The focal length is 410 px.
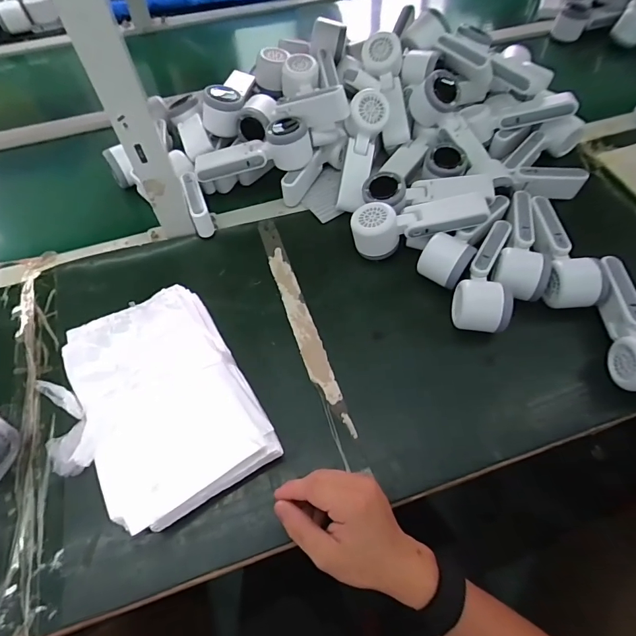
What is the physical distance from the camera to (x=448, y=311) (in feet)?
1.634

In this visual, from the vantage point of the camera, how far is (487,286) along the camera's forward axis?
1.505ft

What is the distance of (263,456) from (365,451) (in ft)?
0.348

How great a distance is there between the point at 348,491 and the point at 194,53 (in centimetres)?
103.7

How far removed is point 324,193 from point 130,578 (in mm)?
522

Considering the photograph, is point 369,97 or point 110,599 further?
point 369,97

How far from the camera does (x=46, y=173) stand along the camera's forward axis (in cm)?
175.4

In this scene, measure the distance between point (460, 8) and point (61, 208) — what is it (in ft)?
5.763

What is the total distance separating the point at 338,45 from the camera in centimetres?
66.0

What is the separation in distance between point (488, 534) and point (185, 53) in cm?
139.3

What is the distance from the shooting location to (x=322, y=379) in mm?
461

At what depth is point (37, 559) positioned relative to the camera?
0.370 m

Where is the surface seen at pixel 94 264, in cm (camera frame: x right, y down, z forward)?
(-28.9, -6.9, 52.8)

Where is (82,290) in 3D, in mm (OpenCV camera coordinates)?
(-296, -34, 513)

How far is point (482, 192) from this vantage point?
0.517 metres

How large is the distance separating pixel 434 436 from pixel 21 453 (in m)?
0.435

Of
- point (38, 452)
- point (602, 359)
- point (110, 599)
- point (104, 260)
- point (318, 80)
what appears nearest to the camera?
point (110, 599)

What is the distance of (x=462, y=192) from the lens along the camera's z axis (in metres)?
0.523

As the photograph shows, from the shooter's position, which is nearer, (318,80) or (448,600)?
(448,600)

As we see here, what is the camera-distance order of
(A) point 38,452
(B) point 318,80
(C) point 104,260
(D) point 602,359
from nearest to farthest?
(A) point 38,452
(D) point 602,359
(C) point 104,260
(B) point 318,80

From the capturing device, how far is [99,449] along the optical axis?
37.1cm

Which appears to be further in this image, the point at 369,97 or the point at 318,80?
the point at 318,80

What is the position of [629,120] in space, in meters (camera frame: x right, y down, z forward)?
(0.514, -0.326, 0.676)
